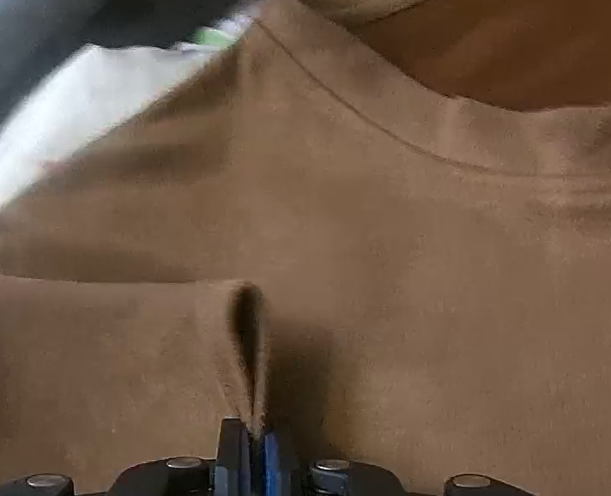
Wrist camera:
Point (251, 36) from the shirt at (437, 303), distance? [millimetres] Digits only. Answer: 125
Between the collar at (565, 148) and point (526, 0), which is nearer the lens? Answer: collar at (565, 148)
Estimate the camera's range to the shirt at (437, 303). [millimetres] Digits only. Answer: 155
How far into the scene is point (486, 319), counting from the camera? [millimetres] Digits only. Answer: 144
What distance is there between point (457, 418) and the collar at (565, 148)? [millimetres] Digits only. Answer: 70
Which of these is closer to the viewer: point (251, 36) or point (369, 269)? Answer: point (369, 269)
Compute the norm of the vector from point (526, 0) to point (541, 105). [millimetres] Digits only. Answer: 40
please estimate depth for point (541, 105)
[millimetres] Digits only. Answer: 157
